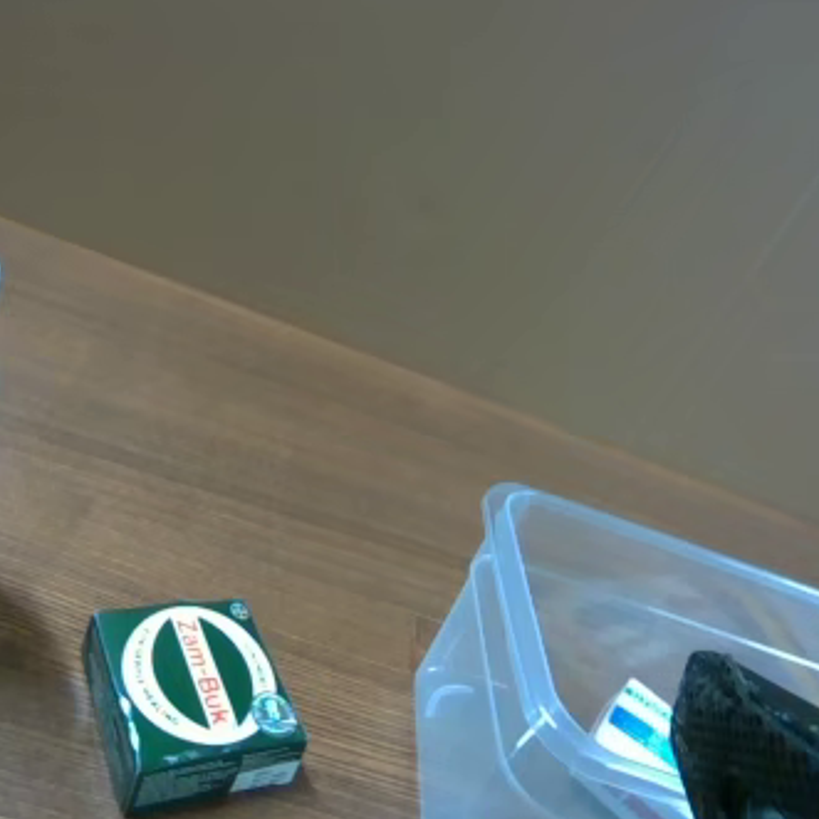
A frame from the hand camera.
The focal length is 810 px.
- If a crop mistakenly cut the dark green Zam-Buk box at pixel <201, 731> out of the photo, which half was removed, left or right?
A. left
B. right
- A
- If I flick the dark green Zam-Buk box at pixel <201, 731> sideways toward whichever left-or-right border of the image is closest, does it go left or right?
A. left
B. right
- A
